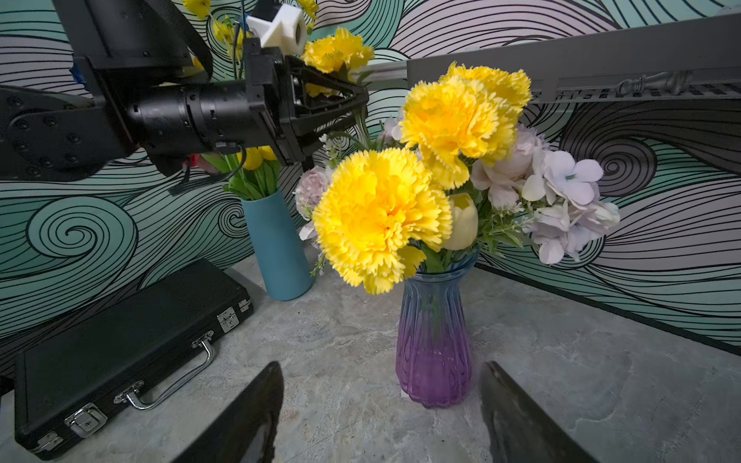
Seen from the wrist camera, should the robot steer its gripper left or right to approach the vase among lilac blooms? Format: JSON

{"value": "right"}

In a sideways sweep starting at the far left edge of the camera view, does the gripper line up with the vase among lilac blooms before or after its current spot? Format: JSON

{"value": "after"}

